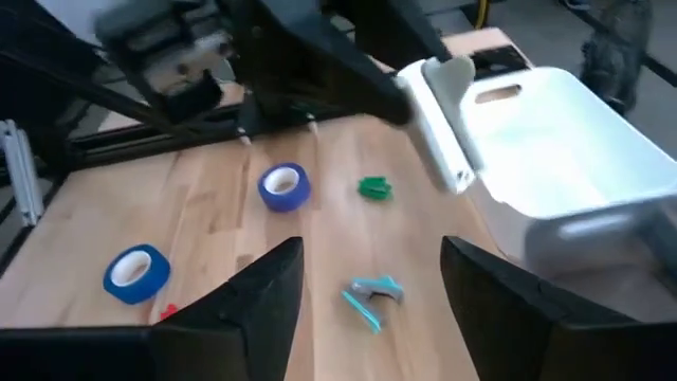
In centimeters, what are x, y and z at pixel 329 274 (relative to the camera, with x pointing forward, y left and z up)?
(35.4, 1.5, -8.7)

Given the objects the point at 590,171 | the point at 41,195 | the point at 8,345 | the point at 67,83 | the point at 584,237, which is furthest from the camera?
the point at 41,195

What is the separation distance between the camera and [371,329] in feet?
1.011

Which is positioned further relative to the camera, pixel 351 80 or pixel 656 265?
pixel 656 265

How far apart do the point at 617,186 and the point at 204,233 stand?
0.454 m

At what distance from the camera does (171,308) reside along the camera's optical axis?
0.342 m

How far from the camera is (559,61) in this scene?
6.679 feet

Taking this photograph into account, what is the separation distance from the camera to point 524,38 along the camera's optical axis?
2298 millimetres

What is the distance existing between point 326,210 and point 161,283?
0.203m

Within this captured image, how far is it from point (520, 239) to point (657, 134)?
69.18 inches

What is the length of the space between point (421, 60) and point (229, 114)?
0.500 metres

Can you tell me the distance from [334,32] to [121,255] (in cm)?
38.4

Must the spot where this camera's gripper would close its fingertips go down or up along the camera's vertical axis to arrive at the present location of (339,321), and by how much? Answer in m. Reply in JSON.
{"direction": "down", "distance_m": 0.104}

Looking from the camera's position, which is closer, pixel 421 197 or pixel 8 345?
pixel 8 345

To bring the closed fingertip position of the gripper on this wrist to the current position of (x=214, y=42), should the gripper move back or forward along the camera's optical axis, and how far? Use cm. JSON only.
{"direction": "forward", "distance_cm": 3.8}

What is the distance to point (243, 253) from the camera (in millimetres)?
391

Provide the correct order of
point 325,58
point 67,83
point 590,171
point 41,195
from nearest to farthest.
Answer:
point 325,58 → point 590,171 → point 67,83 → point 41,195

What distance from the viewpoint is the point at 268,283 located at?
0.072 m

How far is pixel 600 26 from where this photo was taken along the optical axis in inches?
55.29

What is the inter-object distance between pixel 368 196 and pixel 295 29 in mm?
297

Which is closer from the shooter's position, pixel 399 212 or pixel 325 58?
pixel 325 58

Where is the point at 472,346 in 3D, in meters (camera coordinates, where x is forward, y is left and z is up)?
(0.086, -0.033, -0.040)

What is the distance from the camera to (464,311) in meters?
0.089

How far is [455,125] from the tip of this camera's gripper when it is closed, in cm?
5.7

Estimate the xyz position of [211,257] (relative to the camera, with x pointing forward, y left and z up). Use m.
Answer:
(0.395, 0.155, -0.077)

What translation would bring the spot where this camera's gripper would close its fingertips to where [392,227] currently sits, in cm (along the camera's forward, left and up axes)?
(27.0, -4.4, -2.1)

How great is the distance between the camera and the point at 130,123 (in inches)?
24.16
